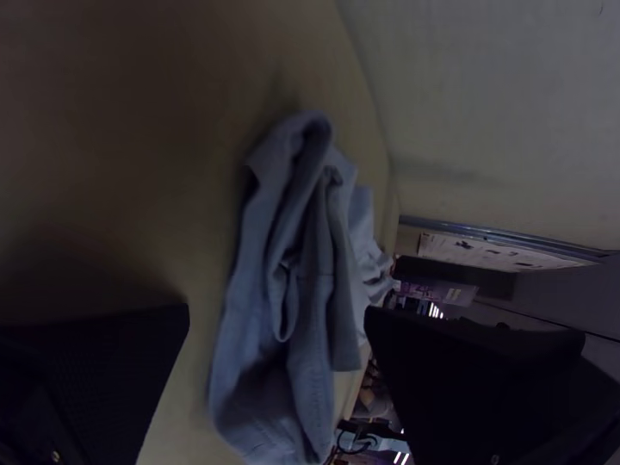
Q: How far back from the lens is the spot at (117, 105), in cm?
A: That's 6.6 centimeters.
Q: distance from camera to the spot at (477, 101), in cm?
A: Estimated at 33.6 centimeters.
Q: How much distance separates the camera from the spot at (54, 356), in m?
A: Approximately 0.034 meters.
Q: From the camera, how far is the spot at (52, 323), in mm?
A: Estimated at 54 millimeters.
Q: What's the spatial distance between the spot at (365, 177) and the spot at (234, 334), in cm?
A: Estimated: 30.3 centimeters.
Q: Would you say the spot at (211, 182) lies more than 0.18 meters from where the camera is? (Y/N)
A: N
